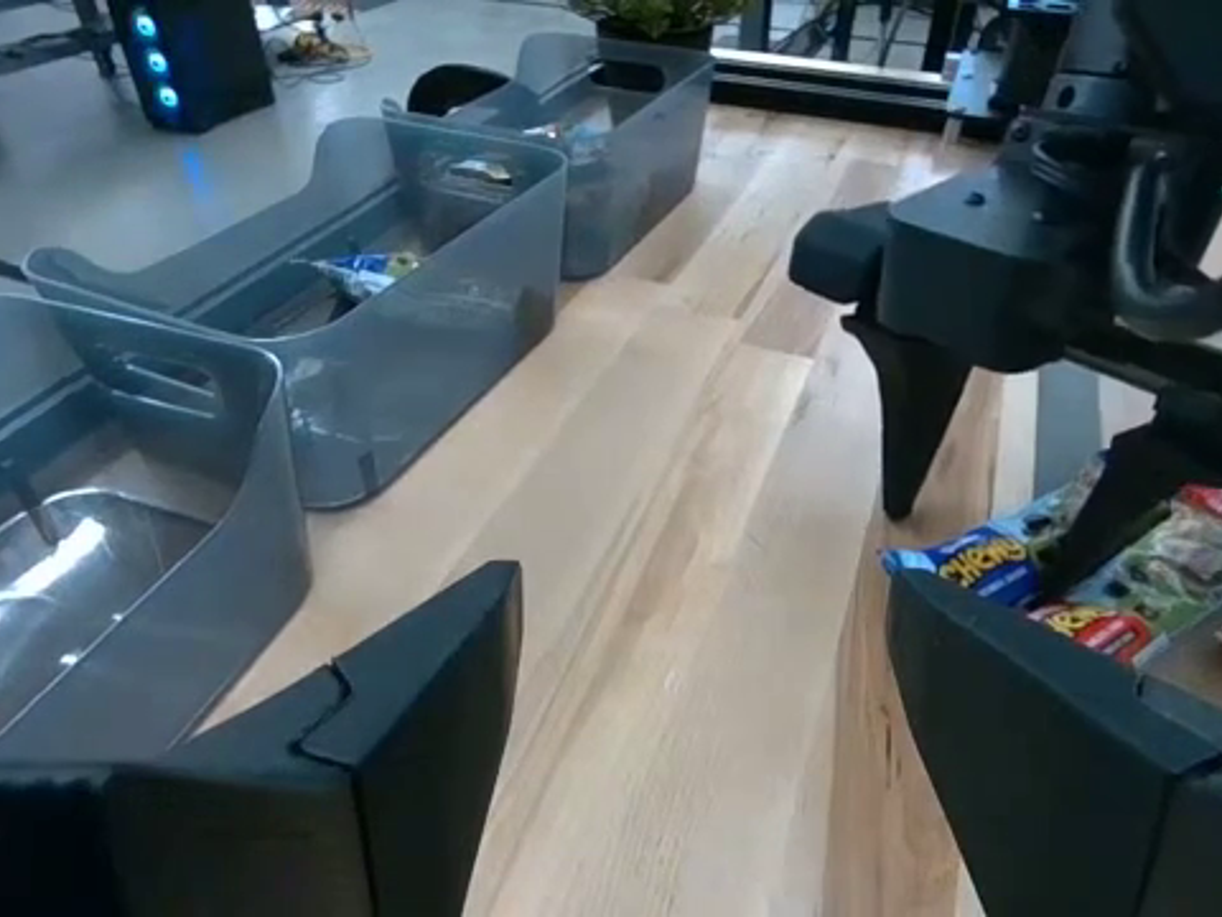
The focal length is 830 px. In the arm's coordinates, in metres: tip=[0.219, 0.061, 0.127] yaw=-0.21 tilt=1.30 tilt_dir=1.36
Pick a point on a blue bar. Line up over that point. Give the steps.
Blue bar: at (976, 554)
Spot straight below the gripper: below the picture
Gap right in the picture ≈ 0.103 m
Gap up in the picture ≈ 0.136 m
Picture right, in the arm's axes = (cos(yaw), sin(yaw)) = (cos(-0.21), sin(-0.21)) = (0.978, -0.208)
Picture up, in the arm's axes = (-sin(yaw), cos(yaw)) = (0.208, 0.978)
Move = gap right × picture right + gap up × picture up = 0.103 × (0.978, -0.208) + 0.136 × (0.208, 0.978) = (0.129, 0.112) m
Target = tip + move = (0.219, 0.061) + (0.129, 0.112) = (0.348, 0.173) m
Distance to move = √(0.129² + 0.112²) = 0.171 m
Already lined up (within 0.02 m)? 0.171 ≥ 0.02, so no
